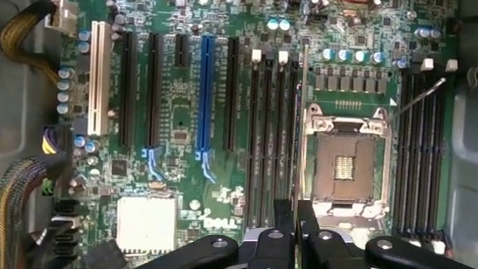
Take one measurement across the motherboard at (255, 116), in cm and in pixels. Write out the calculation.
Real size ≈ 31.9 cm
Edges: (61, 122), (450, 110)
Size in pixels = √((450 - 61)² + (122 - 110)²) = 389 px
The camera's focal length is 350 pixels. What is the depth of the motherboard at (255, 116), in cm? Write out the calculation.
Depth = focal length · real size / size in pixels = 350 · 31.9 / 389 = 28.7 cm
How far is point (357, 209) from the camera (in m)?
0.285
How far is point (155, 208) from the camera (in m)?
0.272
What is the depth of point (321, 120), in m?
0.277
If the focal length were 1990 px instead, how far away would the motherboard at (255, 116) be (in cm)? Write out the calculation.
Depth = focal length · real size / size in pixels = 1990 · 31.9 / 389 = 163.2 cm
